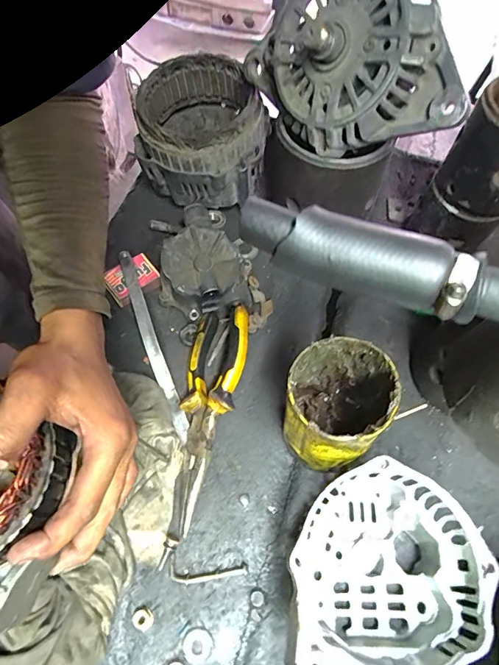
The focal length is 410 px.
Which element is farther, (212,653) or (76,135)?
(76,135)

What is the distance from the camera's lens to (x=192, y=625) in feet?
0.998

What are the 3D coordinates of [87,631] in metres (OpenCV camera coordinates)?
(-0.108, 0.198, 0.273)

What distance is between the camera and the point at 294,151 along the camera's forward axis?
0.368 metres

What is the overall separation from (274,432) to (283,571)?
0.110 meters

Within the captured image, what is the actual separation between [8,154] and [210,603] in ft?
1.266

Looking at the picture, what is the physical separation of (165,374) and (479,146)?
354 millimetres

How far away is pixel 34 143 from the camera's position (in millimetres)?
330

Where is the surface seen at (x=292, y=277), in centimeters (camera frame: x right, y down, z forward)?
(4.9, -6.2, 46.4)

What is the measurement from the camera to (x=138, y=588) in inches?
12.39

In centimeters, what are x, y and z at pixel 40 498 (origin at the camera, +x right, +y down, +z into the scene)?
(-12.5, 9.9, 24.6)

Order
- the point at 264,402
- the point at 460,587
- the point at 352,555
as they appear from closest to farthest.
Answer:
the point at 460,587
the point at 352,555
the point at 264,402

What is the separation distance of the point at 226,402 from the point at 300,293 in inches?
6.60

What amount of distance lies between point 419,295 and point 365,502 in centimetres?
23.1

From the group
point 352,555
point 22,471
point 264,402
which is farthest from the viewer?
point 264,402

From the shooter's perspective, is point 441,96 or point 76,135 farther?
point 76,135

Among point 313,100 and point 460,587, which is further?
point 313,100

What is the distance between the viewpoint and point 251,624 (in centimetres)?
30.7

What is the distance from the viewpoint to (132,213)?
1.625ft

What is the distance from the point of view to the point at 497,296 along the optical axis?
16.1 centimetres

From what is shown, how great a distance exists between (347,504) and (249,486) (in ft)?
0.266

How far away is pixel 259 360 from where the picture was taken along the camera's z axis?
1.348 ft

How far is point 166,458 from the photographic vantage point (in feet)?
1.156
